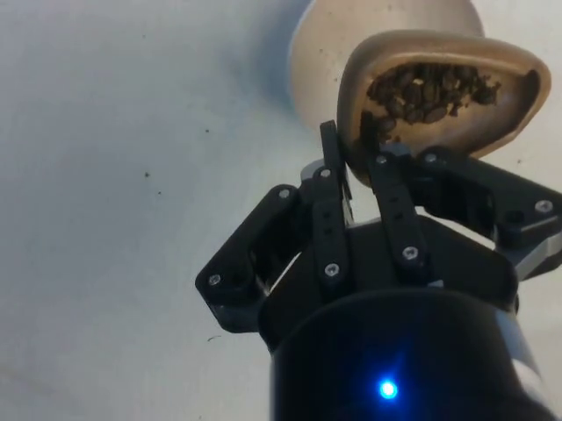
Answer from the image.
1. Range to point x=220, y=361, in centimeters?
54.1 centimeters.
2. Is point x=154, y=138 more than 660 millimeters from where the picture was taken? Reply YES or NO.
NO.
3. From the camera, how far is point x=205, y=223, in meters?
0.443 meters.
